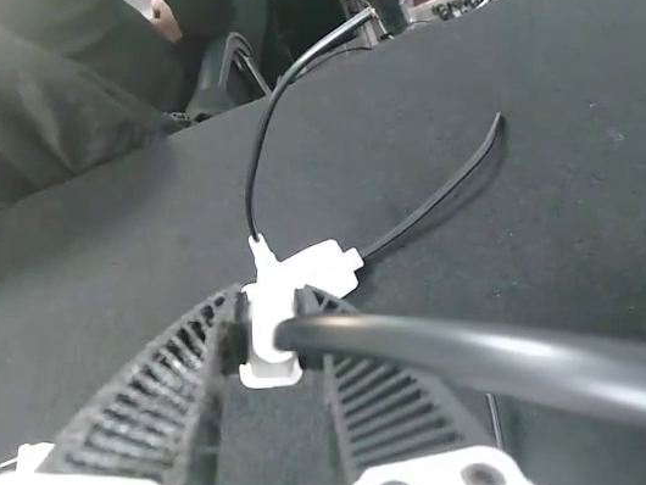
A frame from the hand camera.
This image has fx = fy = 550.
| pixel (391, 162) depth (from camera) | 34 centimetres |
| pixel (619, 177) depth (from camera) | 28 centimetres |
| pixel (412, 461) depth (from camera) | 8 centimetres |
